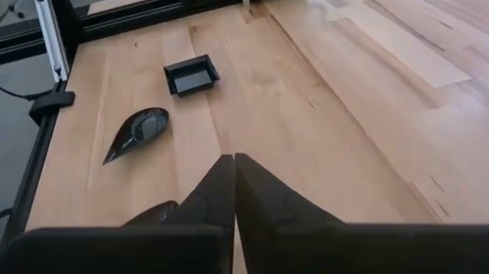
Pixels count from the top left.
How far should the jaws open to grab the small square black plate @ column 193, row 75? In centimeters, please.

Maybe 6.2cm.

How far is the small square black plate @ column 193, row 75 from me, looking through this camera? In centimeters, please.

That's 37.8cm.

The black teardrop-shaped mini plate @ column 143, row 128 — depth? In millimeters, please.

About 319mm.

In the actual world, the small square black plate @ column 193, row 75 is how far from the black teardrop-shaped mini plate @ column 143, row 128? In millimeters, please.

102mm or so.

